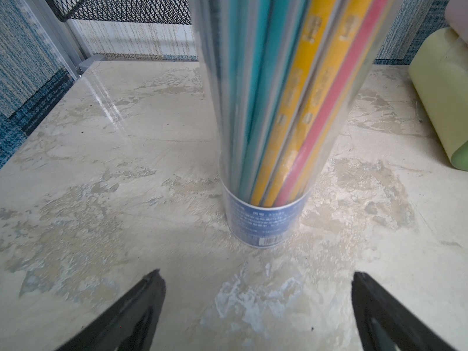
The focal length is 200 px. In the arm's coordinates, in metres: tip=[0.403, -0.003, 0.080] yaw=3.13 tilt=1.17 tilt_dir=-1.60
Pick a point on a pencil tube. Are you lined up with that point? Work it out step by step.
Pencil tube: at (308, 35)
Going straight down, the gripper lands at: (256, 304)
Error right in the picture: about 0.010 m
Error up in the picture: about 0.036 m
Picture right, in the arm's axes = (cos(yaw), sin(yaw)) = (cos(3.13), sin(3.13)) = (-1.000, 0.012)
Picture up, in the arm's axes = (-sin(yaw), cos(yaw)) = (-0.012, -1.000)
Move = error right * picture right + error up * picture up = 0.010 * (-1.000, 0.012) + 0.036 * (-0.012, -1.000) = (-0.010, -0.036) m
Target = tip + move = (0.403, -0.003) + (-0.010, -0.036) = (0.393, -0.039) m
Distance to move = sqrt((-0.010)^2 + (-0.036)^2) = 0.037 m
Lined up (within 0.02 m)? 0.037 >= 0.02, so no
